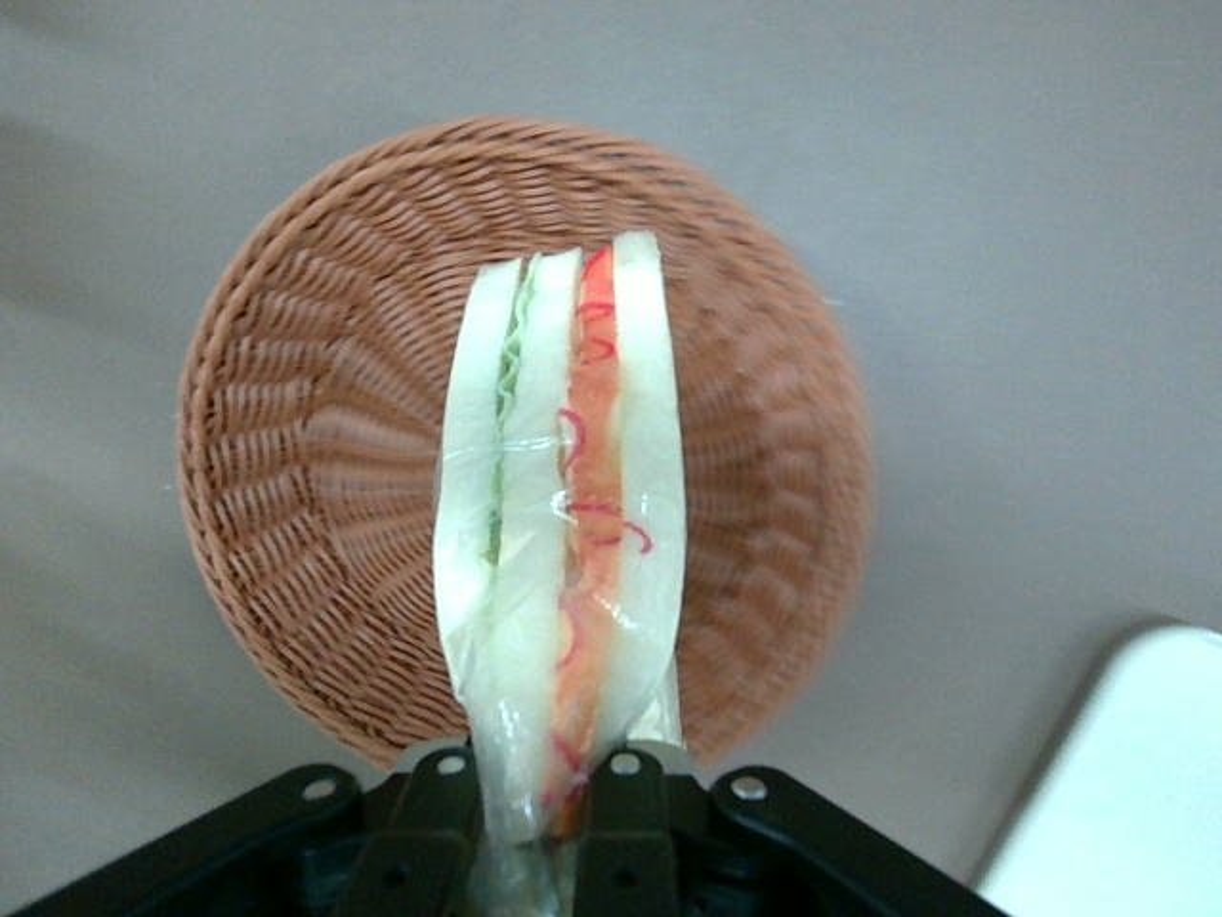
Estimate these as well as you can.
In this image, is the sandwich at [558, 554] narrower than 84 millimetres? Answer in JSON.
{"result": true}

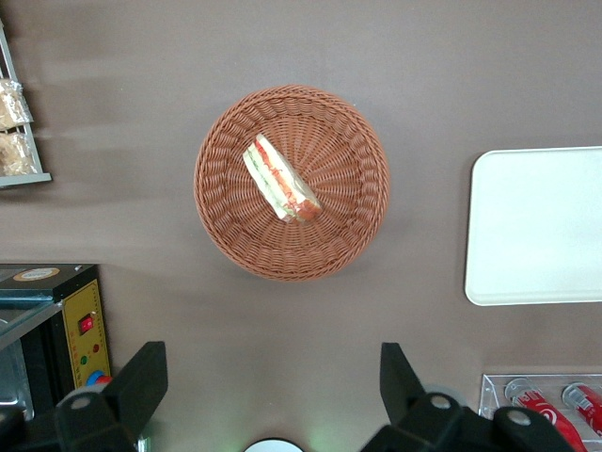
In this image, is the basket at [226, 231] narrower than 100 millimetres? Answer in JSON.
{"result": false}

